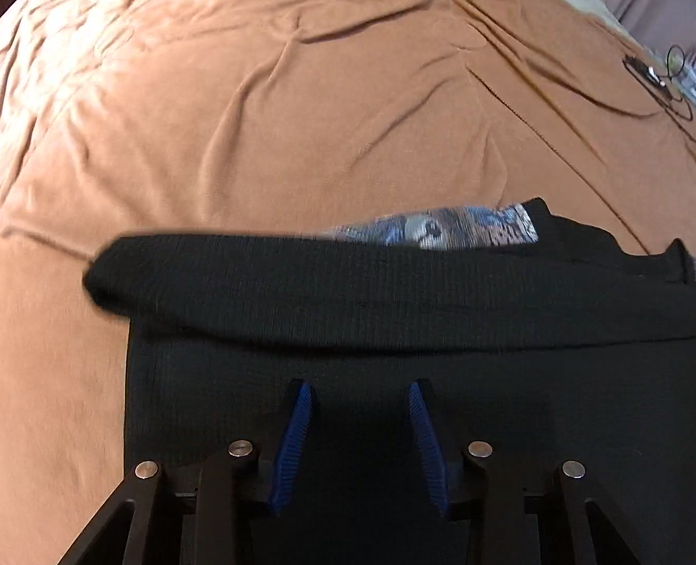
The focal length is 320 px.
- What is the distance between the camera and the brown bedspread at 276,98? Measure in mm. Number only.
= 177
- Depth reading at the black garment at 407,307? Measure in mm. Number only.
= 129
- Estimate the distance from the camera to the surface at 214,384. Measure in mm. Number only.
= 113
- Depth reading at the surface at 95,278? Measure in mm. Number only.
= 110
- What is the true 3D distance from the brown bedspread at 276,98 to the black garment at 407,307? Measure in mm. Number only.
= 153
- Can you tell how far the surface at 576,175 is from the camera? Measure in mm. Number only.
= 182
